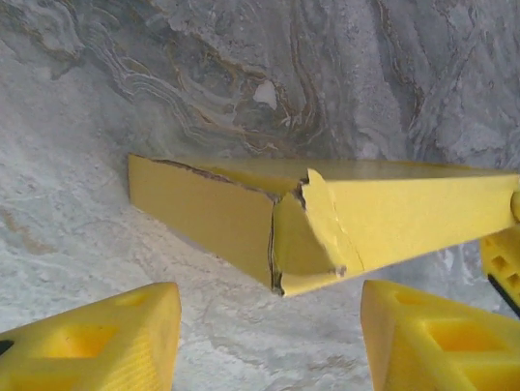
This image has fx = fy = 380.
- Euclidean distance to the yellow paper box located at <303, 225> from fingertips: 1.0 in
